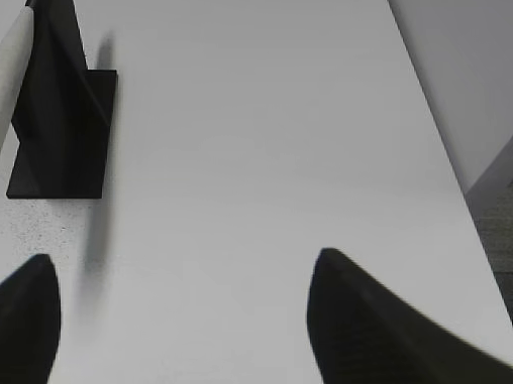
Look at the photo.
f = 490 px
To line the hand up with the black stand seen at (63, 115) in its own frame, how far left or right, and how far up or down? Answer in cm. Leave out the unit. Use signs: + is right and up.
(-9.6, -4.1)

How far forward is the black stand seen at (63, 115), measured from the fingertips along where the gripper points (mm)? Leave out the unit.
299

